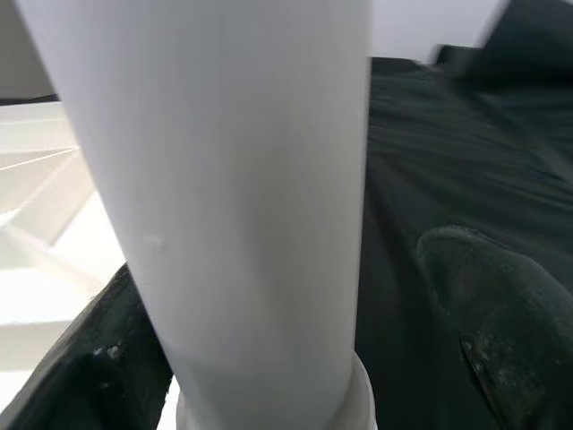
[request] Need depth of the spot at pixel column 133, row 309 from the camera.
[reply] 6.2 centimeters
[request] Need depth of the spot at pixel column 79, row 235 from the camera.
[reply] 20.8 centimeters
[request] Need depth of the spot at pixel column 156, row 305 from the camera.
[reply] 6.1 centimeters
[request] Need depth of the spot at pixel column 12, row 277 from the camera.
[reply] 18.4 centimeters
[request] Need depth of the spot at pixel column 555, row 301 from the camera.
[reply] 6.0 centimeters
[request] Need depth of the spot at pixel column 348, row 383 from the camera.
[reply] 7.6 centimeters
